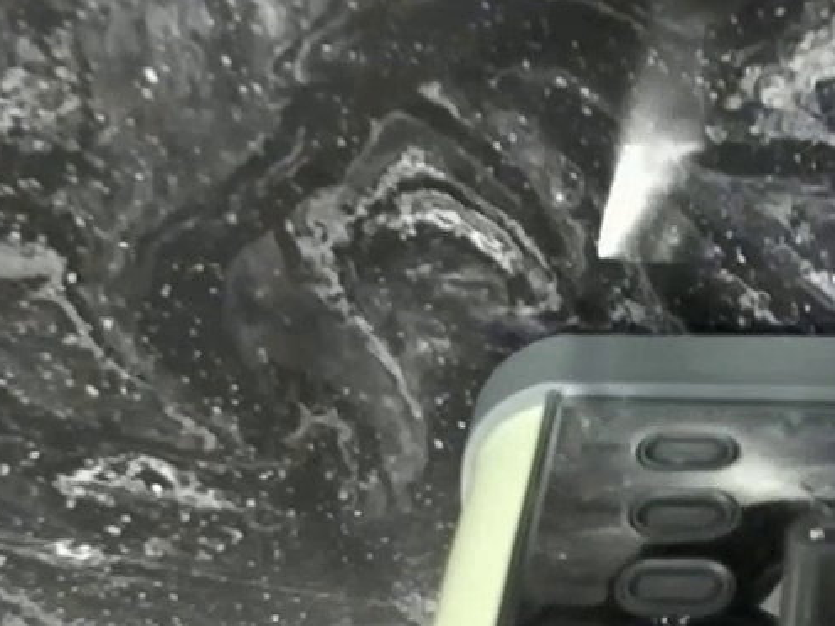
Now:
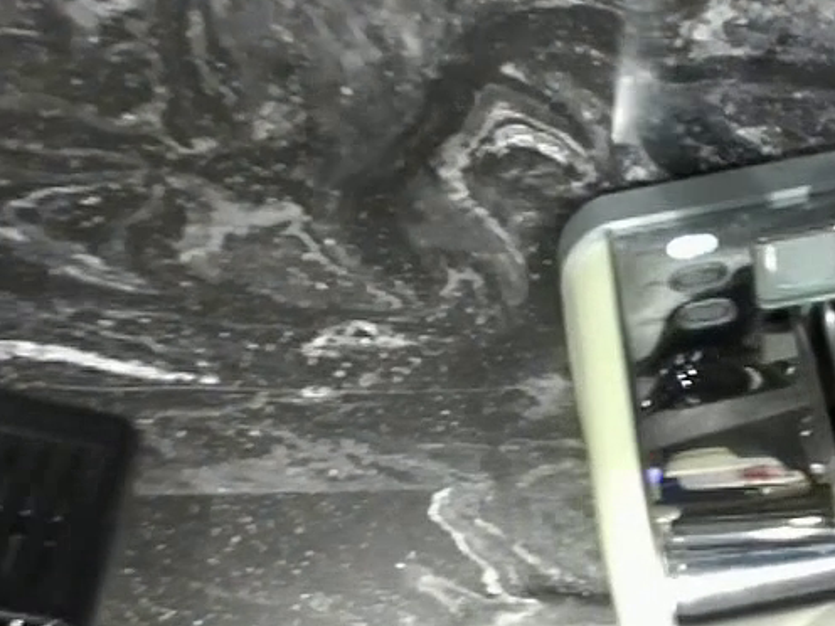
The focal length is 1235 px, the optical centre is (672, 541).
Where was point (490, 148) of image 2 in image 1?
[388, 223]
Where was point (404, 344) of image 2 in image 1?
[219, 506]
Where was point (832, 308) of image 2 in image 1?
out of view
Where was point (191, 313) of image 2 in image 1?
out of view
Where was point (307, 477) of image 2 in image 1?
out of view
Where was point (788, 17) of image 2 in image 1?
out of view
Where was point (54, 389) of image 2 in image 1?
out of view
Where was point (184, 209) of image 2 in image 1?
out of view
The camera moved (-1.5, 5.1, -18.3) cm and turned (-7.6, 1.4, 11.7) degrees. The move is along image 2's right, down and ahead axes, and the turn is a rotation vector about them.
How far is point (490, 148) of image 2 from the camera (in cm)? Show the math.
Match in image 1: (388, 223)
Lens distortion: small
Without the rotation = (388, 223) rotated by (7.6, -1.4, -11.7) degrees = (265, 111)
Shift in x = 265 − 490 = -225 px
Pixels from centre = 265 − 672 = -407 px
Depth = (focal length × move right − pixels from centre × move ahead) ÷ shift = (1235 × (-1.5) − (-407) × (-18.3)) ÷ (-225) = (-1852.5 − 7448.1) ÷ (-225) = -9300.6 ÷ (-225) = 41.3 cm
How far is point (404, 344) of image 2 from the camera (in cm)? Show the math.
Match in image 1: (219, 506)
Lens distortion: small
Without the rotation = (219, 506) rotated by (7.6, -1.4, -11.7) degrees = (167, 439)
Shift in x = 167 − 404 = -237 px
Pixels from centre = 167 − 672 = -505 px
Depth = (focal length × move right − pixels from centre × move ahead) ÷ shift = (1235 × (-1.5) − (-505) × (-18.3)) ÷ (-237) = (-1852.5 − 9241.5) ÷ (-237) = -11094 ÷ (-237) = 46.8 cm
